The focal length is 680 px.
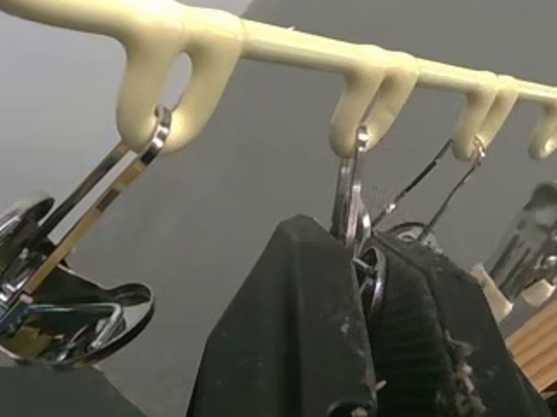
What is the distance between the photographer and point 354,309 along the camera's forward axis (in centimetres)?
7.2

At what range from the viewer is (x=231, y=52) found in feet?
0.311

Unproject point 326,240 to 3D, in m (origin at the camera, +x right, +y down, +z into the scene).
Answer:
(0.006, 0.004, 0.083)

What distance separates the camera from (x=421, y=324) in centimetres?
7.5

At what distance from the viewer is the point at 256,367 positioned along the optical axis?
6.6 centimetres

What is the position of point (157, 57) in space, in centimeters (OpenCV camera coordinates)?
(-1.6, -1.9, 8.8)

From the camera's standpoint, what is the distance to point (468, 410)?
0.208 ft

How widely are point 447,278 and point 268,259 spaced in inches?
0.85

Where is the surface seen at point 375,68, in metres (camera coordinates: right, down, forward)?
(0.015, -0.022, 0.108)

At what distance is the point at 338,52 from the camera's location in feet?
0.345

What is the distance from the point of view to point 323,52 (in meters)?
0.104

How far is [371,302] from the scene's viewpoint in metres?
0.084

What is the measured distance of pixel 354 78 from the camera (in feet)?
0.356
